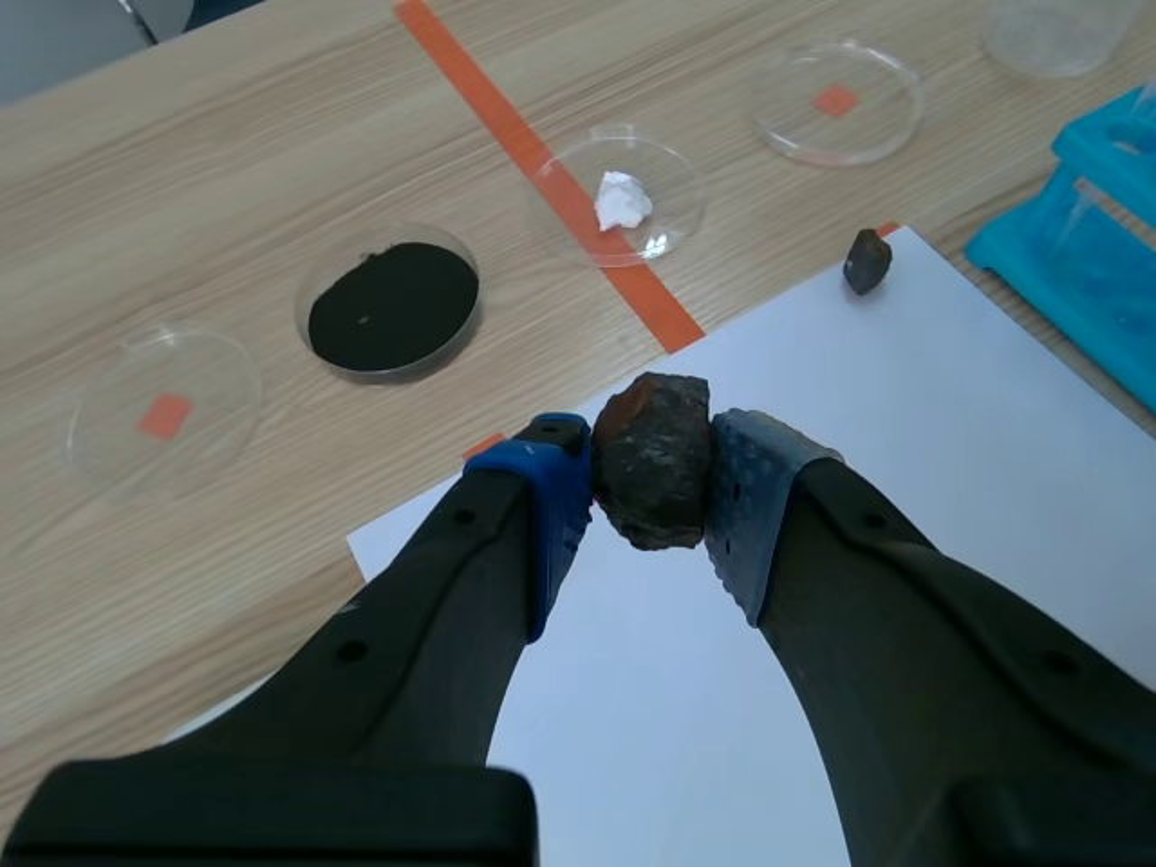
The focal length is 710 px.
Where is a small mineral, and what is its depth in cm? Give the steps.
Position in the image: (652, 428)
Edges: (652, 374), (652, 550)
Size in pixels = 550 - 374 = 176 px
Actual size: about 3.3 cm
Distance = focal length * actual size / size in pixels = 710 * 3.3 / 176 = 13.3 cm
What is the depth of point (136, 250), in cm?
36.8
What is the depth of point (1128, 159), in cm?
25.4
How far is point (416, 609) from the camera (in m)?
0.084
